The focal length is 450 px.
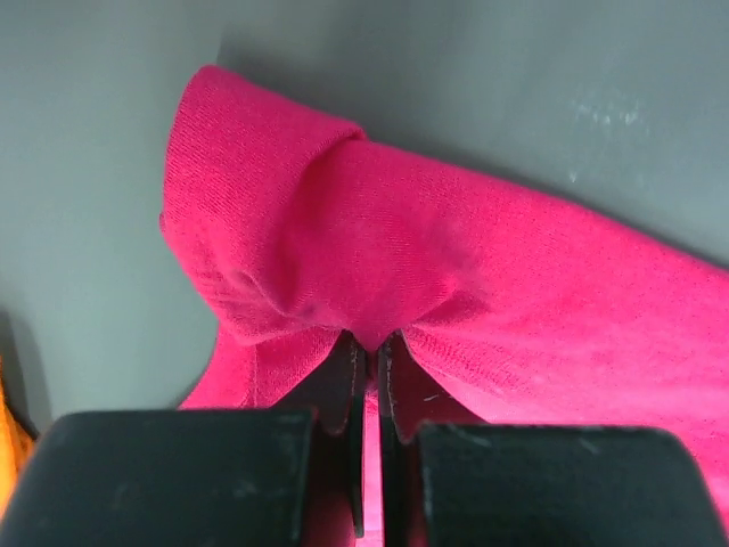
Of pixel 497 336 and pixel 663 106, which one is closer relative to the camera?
pixel 663 106

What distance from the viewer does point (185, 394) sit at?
19.6cm

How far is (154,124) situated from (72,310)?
0.095 metres

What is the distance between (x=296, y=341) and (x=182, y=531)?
11.4cm

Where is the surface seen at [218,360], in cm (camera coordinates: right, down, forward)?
(-5.5, 3.1, 16.1)

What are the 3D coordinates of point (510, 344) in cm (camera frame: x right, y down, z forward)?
(4.3, 2.1, 13.5)

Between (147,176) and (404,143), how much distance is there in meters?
0.080

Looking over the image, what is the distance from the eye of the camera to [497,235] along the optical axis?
0.395 ft

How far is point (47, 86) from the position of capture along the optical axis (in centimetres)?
12.4

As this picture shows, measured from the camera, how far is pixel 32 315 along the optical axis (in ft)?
0.594

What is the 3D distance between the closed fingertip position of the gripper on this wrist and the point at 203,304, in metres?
0.064

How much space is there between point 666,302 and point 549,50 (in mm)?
78

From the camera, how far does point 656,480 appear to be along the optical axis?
0.100ft

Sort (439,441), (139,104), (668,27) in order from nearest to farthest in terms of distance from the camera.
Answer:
(439,441) → (668,27) → (139,104)

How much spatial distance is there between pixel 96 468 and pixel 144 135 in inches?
4.69

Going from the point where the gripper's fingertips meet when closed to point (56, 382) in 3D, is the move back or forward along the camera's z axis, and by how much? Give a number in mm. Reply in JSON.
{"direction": "forward", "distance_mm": 56}

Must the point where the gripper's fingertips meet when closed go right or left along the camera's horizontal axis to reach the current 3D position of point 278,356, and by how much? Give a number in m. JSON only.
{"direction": "left", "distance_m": 0.031}

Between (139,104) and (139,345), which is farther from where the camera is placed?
(139,345)

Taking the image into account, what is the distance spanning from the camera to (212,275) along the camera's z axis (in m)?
0.126

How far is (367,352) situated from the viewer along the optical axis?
0.114 metres

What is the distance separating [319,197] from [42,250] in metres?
0.114

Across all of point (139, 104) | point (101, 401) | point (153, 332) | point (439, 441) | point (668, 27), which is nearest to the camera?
point (439, 441)

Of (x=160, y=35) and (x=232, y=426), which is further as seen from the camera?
(x=160, y=35)

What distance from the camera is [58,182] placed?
0.464 feet

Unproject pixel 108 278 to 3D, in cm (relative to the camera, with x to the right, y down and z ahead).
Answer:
(-9.7, 0.2, 16.3)

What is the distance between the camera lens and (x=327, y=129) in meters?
0.109

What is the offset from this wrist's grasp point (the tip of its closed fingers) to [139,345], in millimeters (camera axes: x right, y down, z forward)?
(-96, 10, 32)
